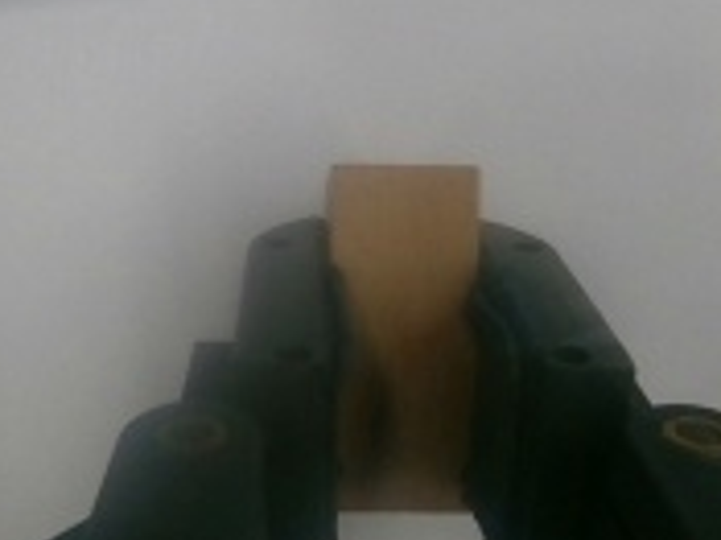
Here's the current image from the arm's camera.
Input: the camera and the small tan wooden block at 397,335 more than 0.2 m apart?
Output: no
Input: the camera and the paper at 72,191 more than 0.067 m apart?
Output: yes
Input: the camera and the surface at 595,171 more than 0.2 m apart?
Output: no
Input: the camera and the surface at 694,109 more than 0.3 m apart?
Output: no
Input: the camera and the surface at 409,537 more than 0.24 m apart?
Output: no
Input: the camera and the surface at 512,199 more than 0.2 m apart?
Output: no
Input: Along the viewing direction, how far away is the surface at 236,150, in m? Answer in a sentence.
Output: The camera is 0.126 m from the surface at 236,150.
